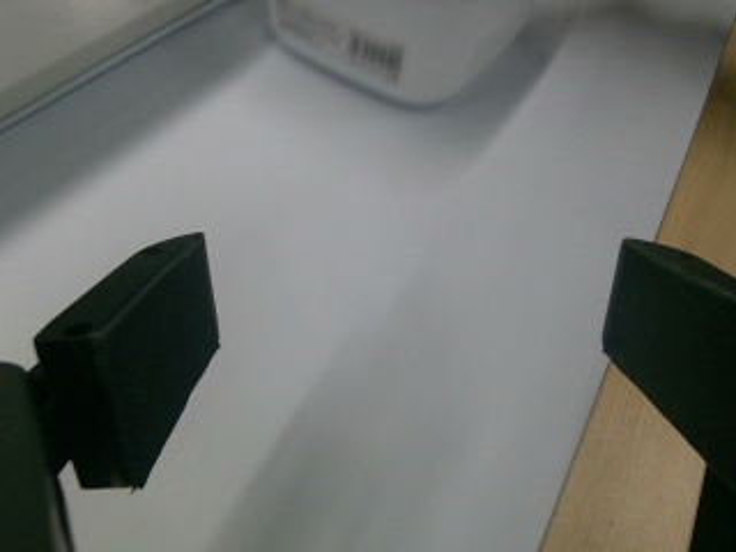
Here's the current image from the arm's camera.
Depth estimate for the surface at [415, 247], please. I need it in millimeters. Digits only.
189
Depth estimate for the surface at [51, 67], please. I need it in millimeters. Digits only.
204
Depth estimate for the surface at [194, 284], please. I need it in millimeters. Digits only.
96
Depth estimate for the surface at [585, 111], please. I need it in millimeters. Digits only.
249
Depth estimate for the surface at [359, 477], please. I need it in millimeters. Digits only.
140
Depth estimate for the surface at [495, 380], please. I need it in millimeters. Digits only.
160
